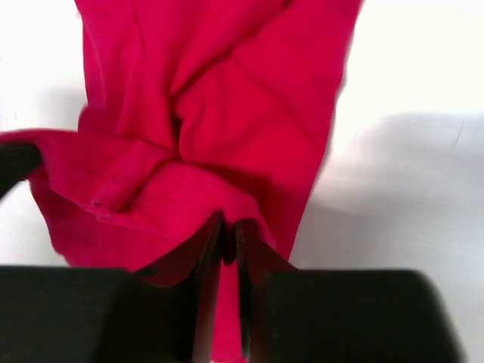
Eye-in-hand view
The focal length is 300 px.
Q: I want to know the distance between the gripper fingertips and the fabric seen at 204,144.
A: around 6.3 cm
